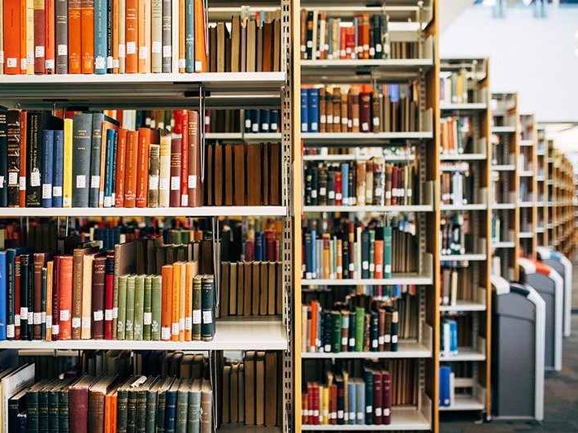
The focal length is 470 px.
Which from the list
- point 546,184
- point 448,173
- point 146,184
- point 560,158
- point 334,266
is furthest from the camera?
point 560,158

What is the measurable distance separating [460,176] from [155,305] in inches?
114

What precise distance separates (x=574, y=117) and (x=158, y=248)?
25.8 ft

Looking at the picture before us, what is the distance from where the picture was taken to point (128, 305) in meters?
1.60

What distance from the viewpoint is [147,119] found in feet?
10.9

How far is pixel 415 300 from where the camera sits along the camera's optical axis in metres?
3.14

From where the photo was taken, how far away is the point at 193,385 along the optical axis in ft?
5.36

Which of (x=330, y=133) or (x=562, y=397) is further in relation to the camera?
(x=562, y=397)

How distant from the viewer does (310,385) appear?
292cm

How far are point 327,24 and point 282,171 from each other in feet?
5.96

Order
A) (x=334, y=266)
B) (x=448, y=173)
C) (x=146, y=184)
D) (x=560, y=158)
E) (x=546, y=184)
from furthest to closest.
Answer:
(x=560, y=158)
(x=546, y=184)
(x=448, y=173)
(x=334, y=266)
(x=146, y=184)

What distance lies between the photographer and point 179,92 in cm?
181

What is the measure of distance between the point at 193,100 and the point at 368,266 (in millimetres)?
1544

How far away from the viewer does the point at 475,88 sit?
3885 millimetres

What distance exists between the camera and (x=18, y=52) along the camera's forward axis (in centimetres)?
161

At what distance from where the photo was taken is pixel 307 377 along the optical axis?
10.1 feet

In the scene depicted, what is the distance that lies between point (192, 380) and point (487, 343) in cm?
264

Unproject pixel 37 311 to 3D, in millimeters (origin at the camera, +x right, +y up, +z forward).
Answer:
(-850, -322, 1578)

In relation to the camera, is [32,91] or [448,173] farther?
[448,173]

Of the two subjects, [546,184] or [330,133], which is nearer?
[330,133]

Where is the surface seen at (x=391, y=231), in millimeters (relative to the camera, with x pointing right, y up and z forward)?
(639, -97, 2979)

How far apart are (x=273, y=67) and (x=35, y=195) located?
3.20ft

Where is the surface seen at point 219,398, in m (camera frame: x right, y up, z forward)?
(-0.26, -0.69, 1.80)
